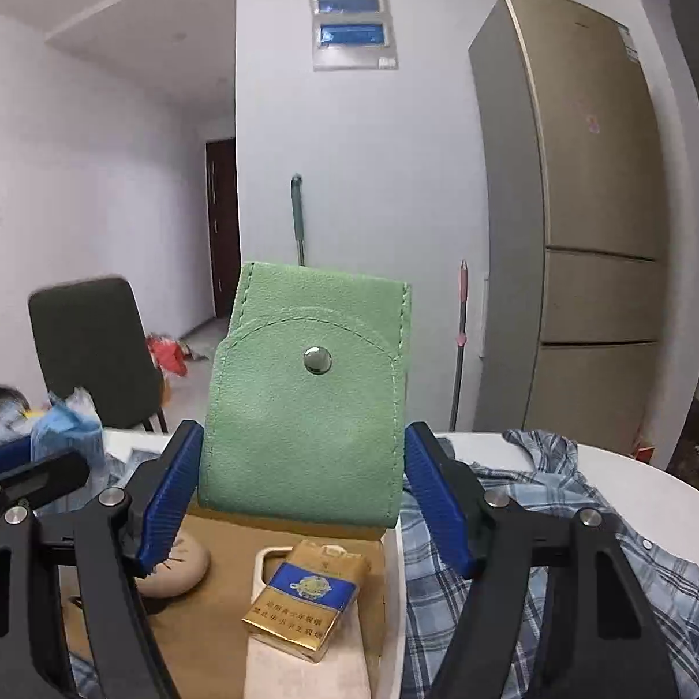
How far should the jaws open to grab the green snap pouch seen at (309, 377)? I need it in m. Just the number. 0.067
